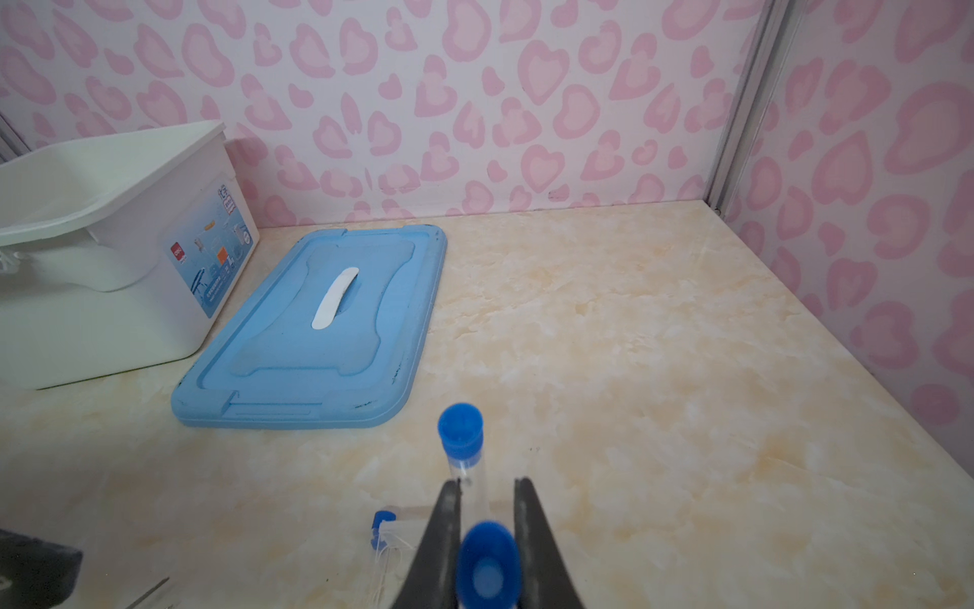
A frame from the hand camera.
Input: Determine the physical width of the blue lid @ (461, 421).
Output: 0.015 m
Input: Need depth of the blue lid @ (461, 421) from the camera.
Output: 0.121 m
